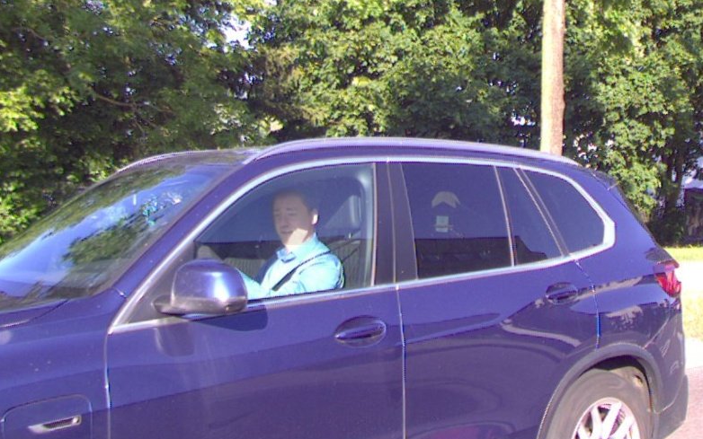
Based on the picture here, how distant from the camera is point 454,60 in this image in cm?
2296

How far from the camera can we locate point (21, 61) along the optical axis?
54.1ft

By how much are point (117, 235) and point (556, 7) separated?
6.36 metres

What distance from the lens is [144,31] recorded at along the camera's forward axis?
16446 mm

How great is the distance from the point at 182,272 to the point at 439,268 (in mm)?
1027

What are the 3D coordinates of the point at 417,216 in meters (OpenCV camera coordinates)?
(0.27, -0.01, 3.61)

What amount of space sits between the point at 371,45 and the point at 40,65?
850 centimetres

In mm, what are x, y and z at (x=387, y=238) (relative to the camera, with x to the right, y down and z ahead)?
(151, 74, 3772)

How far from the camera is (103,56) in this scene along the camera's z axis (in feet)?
57.7

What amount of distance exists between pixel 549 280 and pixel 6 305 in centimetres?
218

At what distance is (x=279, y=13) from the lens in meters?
26.3

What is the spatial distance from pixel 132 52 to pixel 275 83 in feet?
14.7

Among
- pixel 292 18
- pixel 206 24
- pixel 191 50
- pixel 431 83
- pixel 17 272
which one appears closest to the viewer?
pixel 17 272

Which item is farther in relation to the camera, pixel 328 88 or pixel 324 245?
pixel 328 88

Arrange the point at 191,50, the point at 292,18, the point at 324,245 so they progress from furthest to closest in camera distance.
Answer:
1. the point at 292,18
2. the point at 191,50
3. the point at 324,245

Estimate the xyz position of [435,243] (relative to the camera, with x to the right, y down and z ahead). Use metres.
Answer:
(0.34, 0.09, 3.61)

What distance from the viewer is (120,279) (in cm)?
318

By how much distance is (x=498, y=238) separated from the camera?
4066 millimetres

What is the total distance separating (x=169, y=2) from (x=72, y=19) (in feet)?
5.88

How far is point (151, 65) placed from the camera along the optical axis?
17.7 meters

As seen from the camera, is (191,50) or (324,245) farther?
(191,50)

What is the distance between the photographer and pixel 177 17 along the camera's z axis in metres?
16.8

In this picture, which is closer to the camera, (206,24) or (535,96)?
(206,24)
